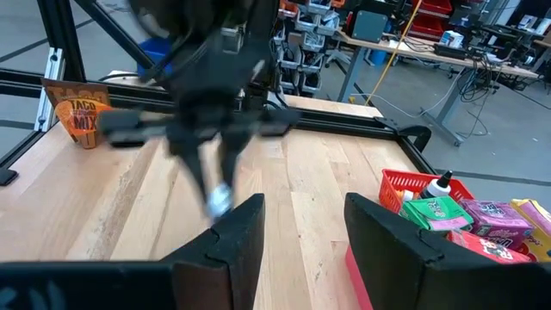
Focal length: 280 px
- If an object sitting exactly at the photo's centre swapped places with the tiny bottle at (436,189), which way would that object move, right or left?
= right
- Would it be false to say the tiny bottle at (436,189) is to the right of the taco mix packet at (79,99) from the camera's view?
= no
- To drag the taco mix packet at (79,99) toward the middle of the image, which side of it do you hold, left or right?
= right
